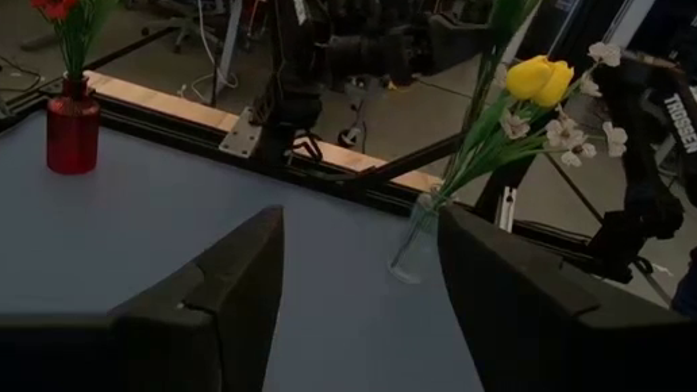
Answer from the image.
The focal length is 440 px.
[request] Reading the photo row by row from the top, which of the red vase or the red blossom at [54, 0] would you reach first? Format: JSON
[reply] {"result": "the red blossom"}
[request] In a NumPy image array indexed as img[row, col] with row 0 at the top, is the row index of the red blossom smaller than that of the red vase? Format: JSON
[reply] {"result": "yes"}
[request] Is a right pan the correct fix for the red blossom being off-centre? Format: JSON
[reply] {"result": "no"}
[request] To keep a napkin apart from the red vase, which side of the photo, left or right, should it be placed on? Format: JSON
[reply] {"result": "right"}
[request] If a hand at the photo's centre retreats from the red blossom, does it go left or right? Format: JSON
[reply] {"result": "right"}
